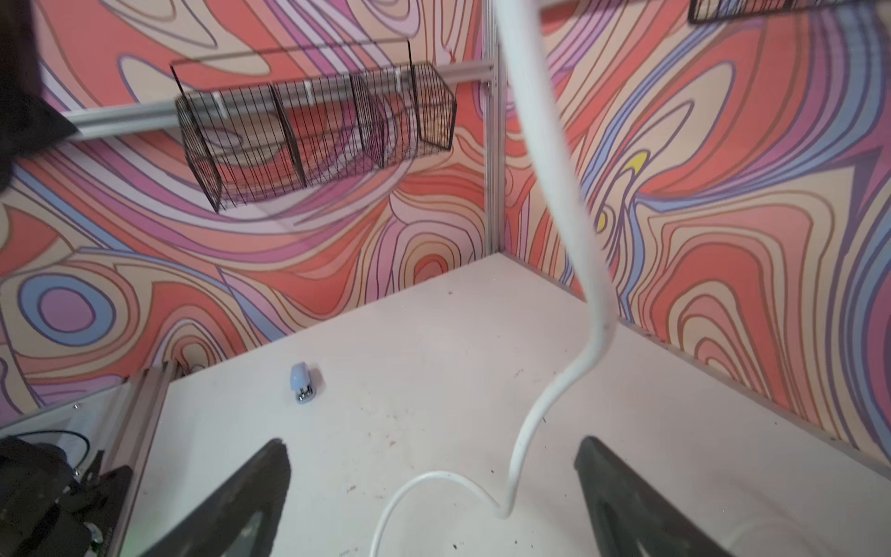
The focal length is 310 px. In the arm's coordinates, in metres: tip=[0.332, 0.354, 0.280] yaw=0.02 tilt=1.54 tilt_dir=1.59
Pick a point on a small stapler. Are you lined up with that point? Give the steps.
Small stapler: pixel (302, 387)
Going straight down, the gripper lands: below the image
Offset right in the image ≈ -0.207 m
Offset up in the image ≈ 0.265 m
Image right, in the arm's axes = (cos(yaw), sin(yaw)) = (cos(0.02), sin(0.02)) = (1.000, 0.020)
Image up, in the arm's axes = (-sin(yaw), cos(yaw)) = (-0.020, 1.000)
Move = offset right × image right + offset up × image up = -0.207 × (1.000, 0.020) + 0.265 × (-0.020, 1.000) = (-0.212, 0.261) m
Target = tip + move = (0.332, 0.354) + (-0.212, 0.261) = (0.120, 0.615) m
Length of the move = √((-0.212)² + 0.261²) = 0.336 m
Lined up (within 0.02 m)? 0.336 ≥ 0.02, so no
